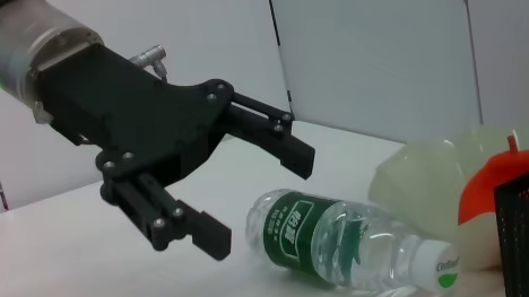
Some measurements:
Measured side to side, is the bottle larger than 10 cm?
No
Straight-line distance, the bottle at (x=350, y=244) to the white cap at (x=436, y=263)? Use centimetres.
Approximately 7 cm
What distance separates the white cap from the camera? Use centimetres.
Approximately 43 cm
